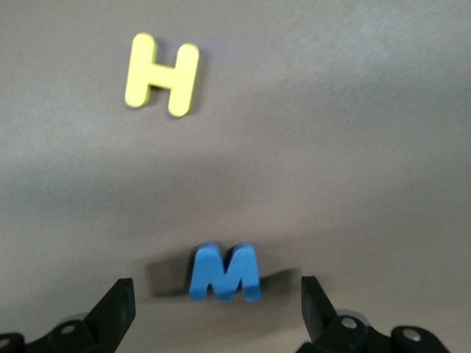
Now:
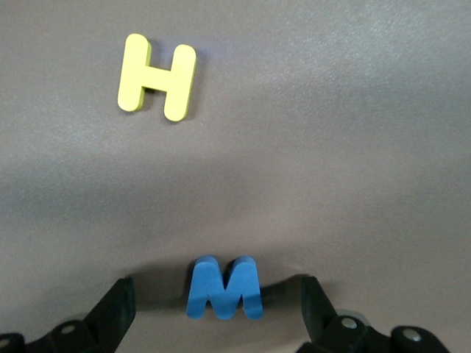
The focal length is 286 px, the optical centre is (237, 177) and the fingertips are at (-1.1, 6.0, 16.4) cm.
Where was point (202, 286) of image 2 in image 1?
[204, 270]
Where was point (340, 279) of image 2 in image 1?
[333, 265]
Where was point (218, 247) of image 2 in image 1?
[219, 234]
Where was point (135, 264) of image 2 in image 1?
[140, 250]
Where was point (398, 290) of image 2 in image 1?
[387, 275]
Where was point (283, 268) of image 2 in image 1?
[280, 253]
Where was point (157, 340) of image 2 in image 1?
[162, 321]
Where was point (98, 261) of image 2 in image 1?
[105, 248]
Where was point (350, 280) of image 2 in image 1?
[343, 266]
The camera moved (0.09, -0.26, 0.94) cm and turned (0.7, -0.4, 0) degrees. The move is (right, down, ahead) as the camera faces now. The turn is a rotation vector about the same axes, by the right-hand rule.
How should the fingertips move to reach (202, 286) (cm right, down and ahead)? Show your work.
Same point in image 1: (204, 270)
Lens distortion: small
With the camera's turn undone = (204, 270) rotated by (-0.7, 0.4, 0) degrees = (206, 274)
Parallax in y = 274 − 286 = -12 px
Pixels from centre = 274 − 177 = 97 px
Depth = (focal length × move down − pixels from centre × move ahead) ÷ parallax = (286 × (-0.26) − 97 × 0.94) ÷ (-12) = (-74.36 − 91.18) ÷ (-12) = -165.54 ÷ (-12) = 13.8 cm
Right of the camera = (x − centre x) × depth ÷ focal length = (202 − 237) × 13.8 ÷ 286 = -1.7 cm
Down from the camera = (y − centre y) × depth ÷ focal length = (286 − 177) × 13.8 ÷ 286 = 5.3 cm
Offset = (right, down, depth) − fingertips = (-1.7, 5.3, 13.8) − (-1.1, 6.0, 16.4) = (-0.6, -0.7, -2.6) cm
Between the fingers? yes
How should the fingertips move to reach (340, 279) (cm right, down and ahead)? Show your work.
Same point in image 1: (333, 265)
Lens distortion: small, but there's too little parallax to triangulate reliably
Depth by eye ≈ 14.7 cm
Right of the camera = (x − centre x) × depth ÷ focal length = (340 − 237) × 14.7 ÷ 286 = 5.3 cm
Down from the camera = (y − centre y) × depth ÷ focal length = (279 − 177) × 14.7 ÷ 286 = 5.2 cm
Offset = (right, down, depth) − fingertips = (5.3, 5.2, 14.7) − (-1.1, 6.0, 16.4) = (6.4, -0.8, -1.7) cm
Between the fingers? no
